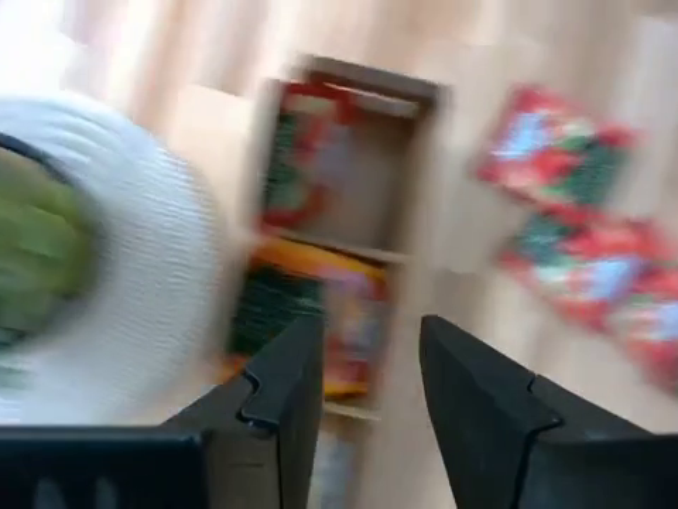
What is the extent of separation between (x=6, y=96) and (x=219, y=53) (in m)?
0.125

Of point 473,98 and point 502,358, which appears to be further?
point 473,98

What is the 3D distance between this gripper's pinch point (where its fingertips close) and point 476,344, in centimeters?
2.7

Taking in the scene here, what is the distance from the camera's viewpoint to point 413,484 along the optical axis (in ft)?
0.858

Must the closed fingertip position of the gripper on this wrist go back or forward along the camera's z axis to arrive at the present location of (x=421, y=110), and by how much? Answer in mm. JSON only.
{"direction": "forward", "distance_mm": 118}

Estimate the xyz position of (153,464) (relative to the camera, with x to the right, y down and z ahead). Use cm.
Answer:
(-1.4, 1.6, 3.4)

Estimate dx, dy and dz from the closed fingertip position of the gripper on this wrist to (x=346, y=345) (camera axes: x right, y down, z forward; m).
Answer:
(-0.007, 0.022, 0.101)

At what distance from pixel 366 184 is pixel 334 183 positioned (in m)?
0.031

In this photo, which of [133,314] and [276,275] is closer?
[276,275]

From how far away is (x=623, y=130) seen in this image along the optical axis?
27.4 cm

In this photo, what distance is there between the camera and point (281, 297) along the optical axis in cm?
19.5

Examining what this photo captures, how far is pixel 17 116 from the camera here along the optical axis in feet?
0.845

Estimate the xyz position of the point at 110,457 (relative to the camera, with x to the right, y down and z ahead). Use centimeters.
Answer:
(-1.7, 1.5, 3.4)

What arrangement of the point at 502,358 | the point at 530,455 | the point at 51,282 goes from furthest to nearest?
the point at 51,282 > the point at 502,358 > the point at 530,455

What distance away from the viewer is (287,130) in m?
0.198

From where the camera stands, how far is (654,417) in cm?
26.7

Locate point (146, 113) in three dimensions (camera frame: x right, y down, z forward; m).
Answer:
(-0.113, -0.082, 0.267)

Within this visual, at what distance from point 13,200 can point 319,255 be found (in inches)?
4.90

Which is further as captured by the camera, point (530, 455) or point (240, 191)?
point (240, 191)

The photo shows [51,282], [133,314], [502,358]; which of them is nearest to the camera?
[502,358]

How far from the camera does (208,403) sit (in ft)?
0.206

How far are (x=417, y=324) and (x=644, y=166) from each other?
0.553ft

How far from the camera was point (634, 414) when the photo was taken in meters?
0.267

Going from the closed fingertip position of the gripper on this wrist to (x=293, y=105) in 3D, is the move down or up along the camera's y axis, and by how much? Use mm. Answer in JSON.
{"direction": "up", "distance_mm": 85}

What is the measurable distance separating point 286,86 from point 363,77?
3.8cm

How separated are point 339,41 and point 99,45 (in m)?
0.142

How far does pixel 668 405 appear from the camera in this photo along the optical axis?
0.268 meters
